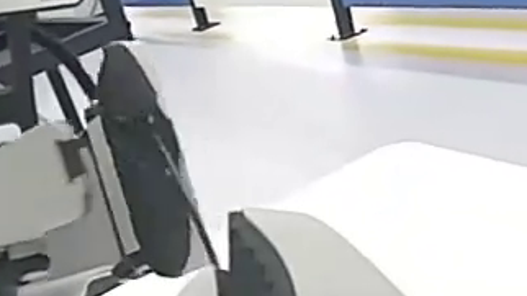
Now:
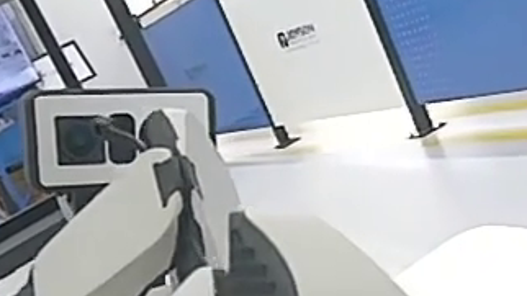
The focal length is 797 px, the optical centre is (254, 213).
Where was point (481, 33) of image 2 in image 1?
out of view
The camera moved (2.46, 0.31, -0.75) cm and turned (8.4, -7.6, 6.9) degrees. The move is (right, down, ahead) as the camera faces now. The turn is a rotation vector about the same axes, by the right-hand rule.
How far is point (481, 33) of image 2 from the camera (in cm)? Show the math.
Same point in image 1: out of view, so can't triangulate
Depth by eye: about 209.1 cm
